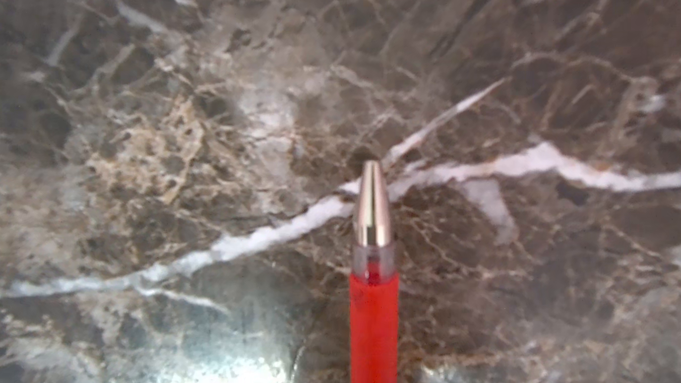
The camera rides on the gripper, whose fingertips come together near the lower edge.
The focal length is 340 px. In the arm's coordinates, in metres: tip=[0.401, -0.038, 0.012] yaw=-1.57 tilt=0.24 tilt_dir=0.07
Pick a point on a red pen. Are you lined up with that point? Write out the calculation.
Red pen: at (374, 281)
Where the gripper would land: (365, 382)
Offset right in the picture ~ 0.002 m
Offset up in the picture ~ 0.034 m
Picture right, in the arm's axes = (cos(yaw), sin(yaw)) = (cos(-1.57), sin(-1.57)) = (0.001, -1.000)
Picture up, in the arm's axes = (-sin(yaw), cos(yaw)) = (1.000, 0.001)
Move = offset right * picture right + offset up * picture up = 0.002 * (0.001, -1.000) + 0.034 * (1.000, 0.001) = (0.034, -0.002) m
Target = tip + move = (0.401, -0.038) + (0.034, -0.002) = (0.435, -0.040) m
Length of the move = sqrt(0.034**2 + (-0.002)**2) = 0.034 m
Lined up (within 0.02 m)? 0.034 >= 0.02, so no
